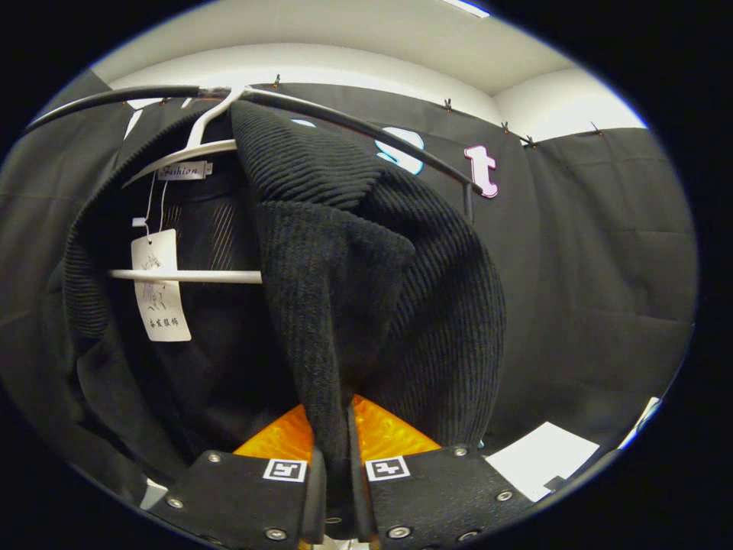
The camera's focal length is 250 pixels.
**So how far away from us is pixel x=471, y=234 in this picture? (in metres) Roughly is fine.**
Approximately 0.12 metres.

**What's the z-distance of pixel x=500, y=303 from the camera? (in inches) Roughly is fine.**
Maybe 5 inches.

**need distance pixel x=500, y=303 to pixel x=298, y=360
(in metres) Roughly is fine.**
They're about 0.11 metres apart.

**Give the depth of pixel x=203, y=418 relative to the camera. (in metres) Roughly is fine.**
Around 0.15 metres.

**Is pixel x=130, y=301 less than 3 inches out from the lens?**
No.

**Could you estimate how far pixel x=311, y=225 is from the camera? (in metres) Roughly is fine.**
Maybe 0.09 metres.

